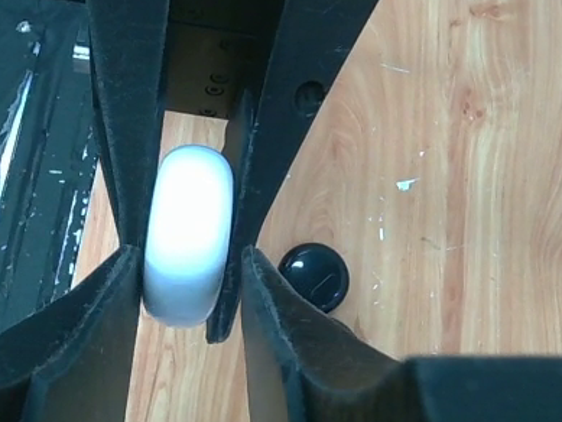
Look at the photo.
The picture puts the spot at (77, 214) at a depth of 38.7 centimeters.
The estimated depth of the spot at (289, 386) from the camera is 6.4 centimeters.
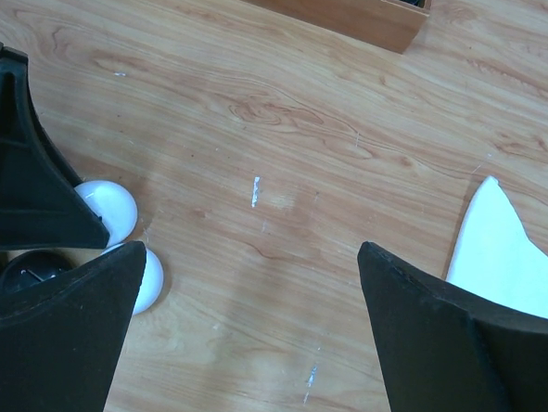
The picture puts the spot at (457, 184) at a depth of 31.8 centimeters.
The estimated depth of the spot at (172, 214) from the camera is 27.6 centimeters.
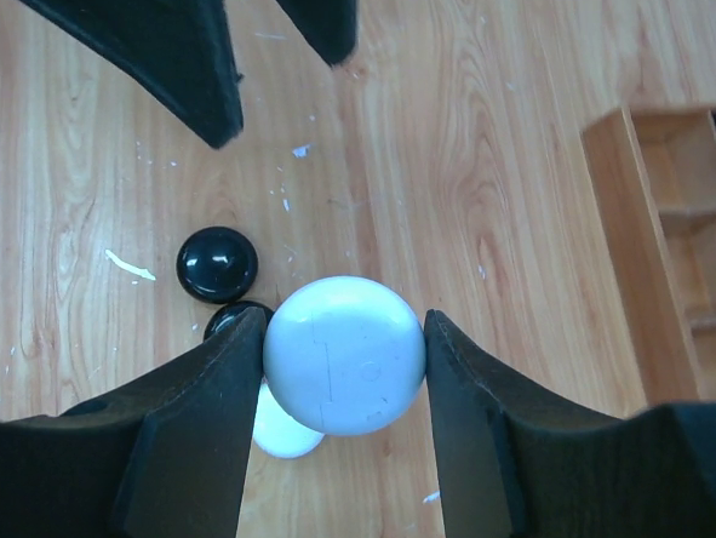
The picture puts the spot at (222, 139) at a depth of 12.8 centimeters.
The estimated depth of the spot at (38, 153) from the camera is 29.4 centimeters.
